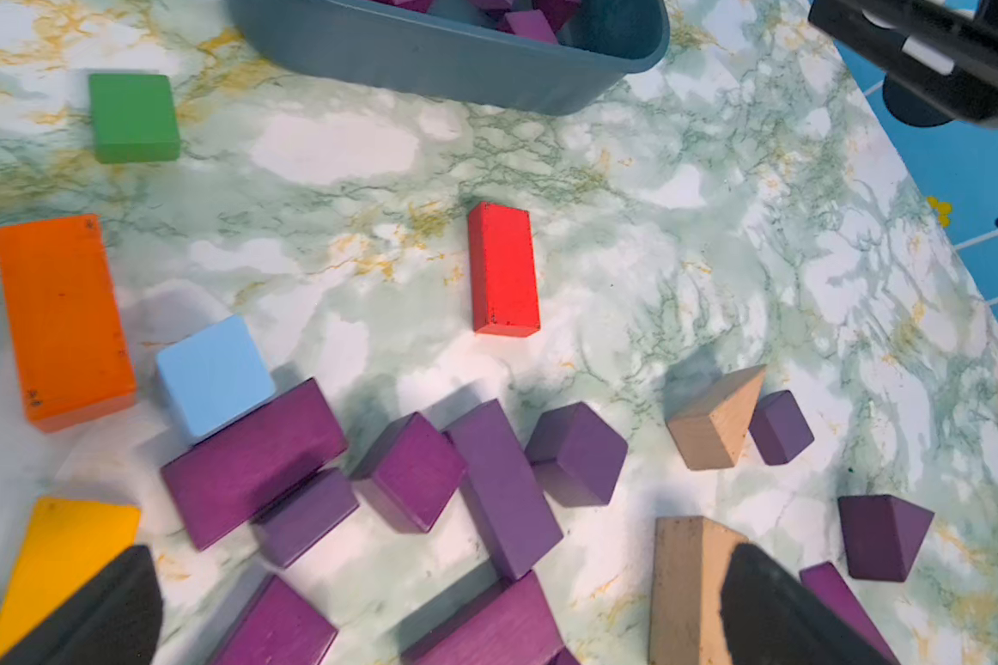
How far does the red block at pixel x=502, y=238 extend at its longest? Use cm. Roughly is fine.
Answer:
6cm
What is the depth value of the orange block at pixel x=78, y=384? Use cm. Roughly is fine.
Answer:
18cm
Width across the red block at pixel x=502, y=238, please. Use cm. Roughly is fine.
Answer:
3cm
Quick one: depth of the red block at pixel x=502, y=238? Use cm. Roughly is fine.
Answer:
29cm
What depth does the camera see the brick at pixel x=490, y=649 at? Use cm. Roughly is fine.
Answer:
22cm
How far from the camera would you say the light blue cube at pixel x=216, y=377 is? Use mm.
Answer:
194mm
